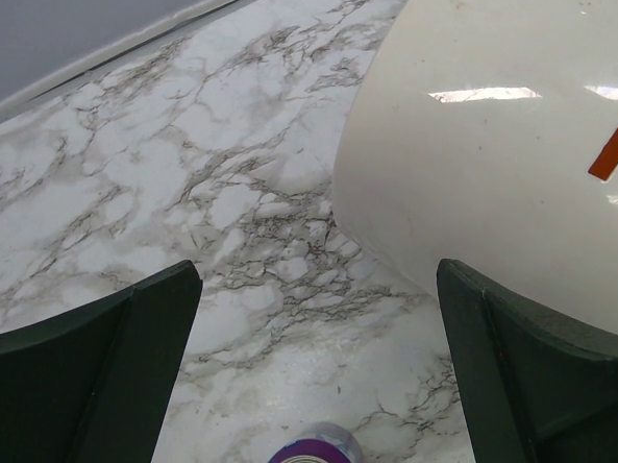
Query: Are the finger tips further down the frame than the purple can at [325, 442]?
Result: no
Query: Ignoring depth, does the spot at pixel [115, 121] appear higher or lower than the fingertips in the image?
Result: higher
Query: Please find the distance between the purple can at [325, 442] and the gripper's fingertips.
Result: 162 millimeters
